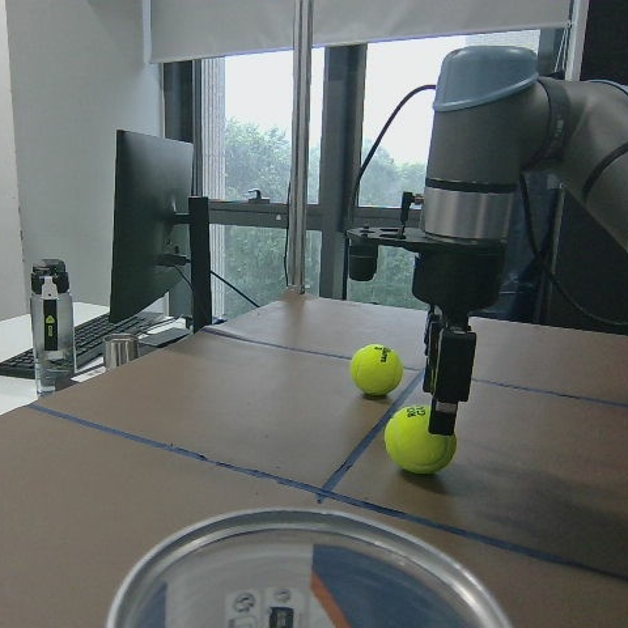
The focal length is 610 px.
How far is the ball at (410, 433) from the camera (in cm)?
56.7
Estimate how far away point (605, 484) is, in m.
0.584
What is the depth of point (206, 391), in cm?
81.2
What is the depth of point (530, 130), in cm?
46.9
